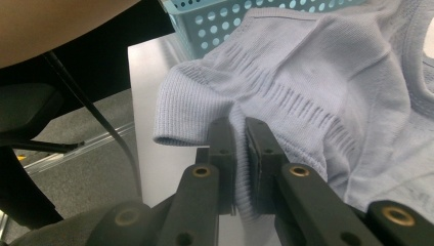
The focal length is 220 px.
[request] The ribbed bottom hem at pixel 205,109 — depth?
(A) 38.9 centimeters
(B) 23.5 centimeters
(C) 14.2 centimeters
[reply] C
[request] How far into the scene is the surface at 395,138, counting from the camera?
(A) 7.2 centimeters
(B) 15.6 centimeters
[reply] B
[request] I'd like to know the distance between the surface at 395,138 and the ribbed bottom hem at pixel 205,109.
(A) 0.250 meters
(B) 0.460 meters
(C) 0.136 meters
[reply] C
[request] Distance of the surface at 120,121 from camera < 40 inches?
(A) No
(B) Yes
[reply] A
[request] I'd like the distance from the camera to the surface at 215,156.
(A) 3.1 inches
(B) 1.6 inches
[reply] A
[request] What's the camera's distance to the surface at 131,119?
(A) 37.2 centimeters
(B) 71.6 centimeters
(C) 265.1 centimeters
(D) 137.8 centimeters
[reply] D
